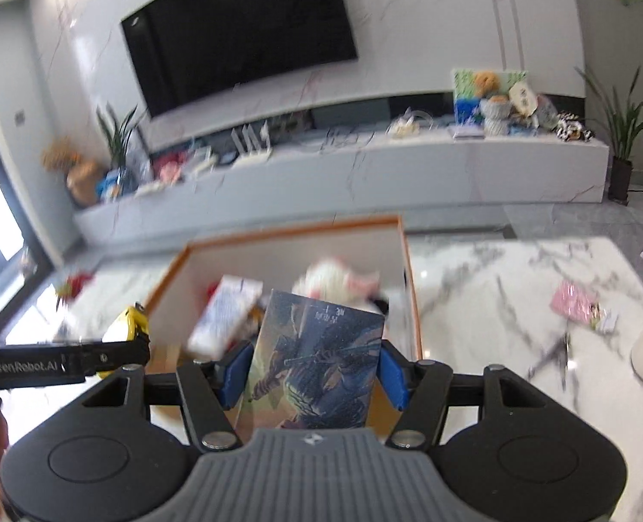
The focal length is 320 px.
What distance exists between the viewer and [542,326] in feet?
1.052

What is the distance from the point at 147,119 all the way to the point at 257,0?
1.016 metres

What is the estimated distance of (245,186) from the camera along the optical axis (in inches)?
60.93

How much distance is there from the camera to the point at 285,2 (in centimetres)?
108.3

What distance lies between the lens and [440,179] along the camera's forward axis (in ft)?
4.384

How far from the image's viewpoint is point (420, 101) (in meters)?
1.412

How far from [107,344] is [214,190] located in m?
1.574

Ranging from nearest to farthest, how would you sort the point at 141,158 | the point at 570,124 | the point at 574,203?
the point at 570,124 → the point at 574,203 → the point at 141,158

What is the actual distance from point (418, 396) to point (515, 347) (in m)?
0.315

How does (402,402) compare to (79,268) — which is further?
(79,268)

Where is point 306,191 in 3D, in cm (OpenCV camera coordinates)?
(-7.3, -33.0, 150.8)

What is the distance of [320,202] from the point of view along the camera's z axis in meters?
1.526

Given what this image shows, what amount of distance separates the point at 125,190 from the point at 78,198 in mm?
472

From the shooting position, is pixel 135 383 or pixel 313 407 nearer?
pixel 135 383

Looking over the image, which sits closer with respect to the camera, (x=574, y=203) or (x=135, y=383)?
(x=135, y=383)

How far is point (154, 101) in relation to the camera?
146.7 centimetres

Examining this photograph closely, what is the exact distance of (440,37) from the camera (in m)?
1.145

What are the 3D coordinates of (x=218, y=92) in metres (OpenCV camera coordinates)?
(-0.514, -0.859, 1.415)

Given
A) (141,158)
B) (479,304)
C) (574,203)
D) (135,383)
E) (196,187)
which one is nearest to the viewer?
(135,383)

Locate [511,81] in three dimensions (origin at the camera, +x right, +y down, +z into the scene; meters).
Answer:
(0.897, -0.855, 1.150)

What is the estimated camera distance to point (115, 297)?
58.7cm

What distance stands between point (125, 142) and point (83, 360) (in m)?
2.073

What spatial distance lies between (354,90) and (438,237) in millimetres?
813
